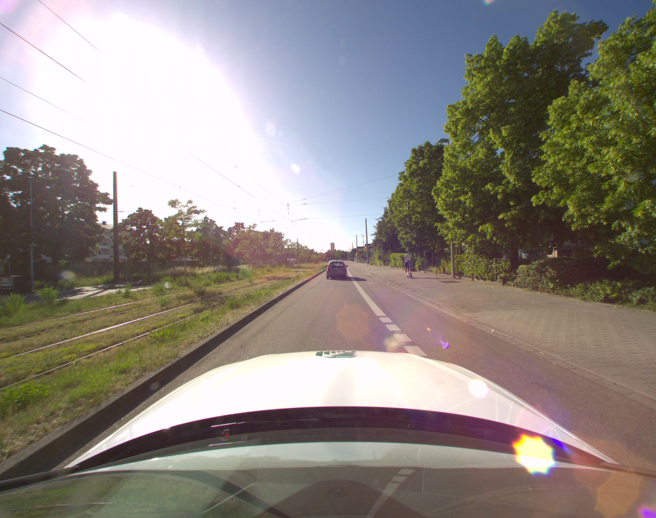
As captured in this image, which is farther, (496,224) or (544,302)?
(496,224)

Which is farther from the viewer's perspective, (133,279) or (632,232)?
(133,279)

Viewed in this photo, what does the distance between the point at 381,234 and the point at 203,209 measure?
2758cm

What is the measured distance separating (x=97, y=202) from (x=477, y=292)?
31.4 metres

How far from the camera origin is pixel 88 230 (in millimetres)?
23780

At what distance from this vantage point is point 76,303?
33.1 feet

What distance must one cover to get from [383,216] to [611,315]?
41.0 m

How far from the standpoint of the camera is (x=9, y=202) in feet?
64.4

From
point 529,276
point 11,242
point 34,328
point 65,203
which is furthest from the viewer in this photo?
point 65,203

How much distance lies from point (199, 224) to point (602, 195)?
66.9 feet

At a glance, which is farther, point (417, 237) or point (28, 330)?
point (417, 237)

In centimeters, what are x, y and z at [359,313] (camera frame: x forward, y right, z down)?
(691, 76, 154)

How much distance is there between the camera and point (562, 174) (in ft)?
21.1

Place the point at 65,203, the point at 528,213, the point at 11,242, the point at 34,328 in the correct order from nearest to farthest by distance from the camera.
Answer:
the point at 34,328 → the point at 528,213 → the point at 11,242 → the point at 65,203

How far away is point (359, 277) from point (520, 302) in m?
13.8

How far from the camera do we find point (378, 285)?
45.2ft

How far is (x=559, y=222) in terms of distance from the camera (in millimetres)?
8830

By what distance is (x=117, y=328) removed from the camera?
6.19 m

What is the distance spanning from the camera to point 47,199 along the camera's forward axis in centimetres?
2079

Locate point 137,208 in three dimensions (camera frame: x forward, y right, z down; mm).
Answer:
(32837, -26090, -6552)

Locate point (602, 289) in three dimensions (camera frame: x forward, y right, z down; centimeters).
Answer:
(693, 762, 90)

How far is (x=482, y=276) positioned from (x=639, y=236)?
663 cm

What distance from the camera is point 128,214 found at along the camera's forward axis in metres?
34.6
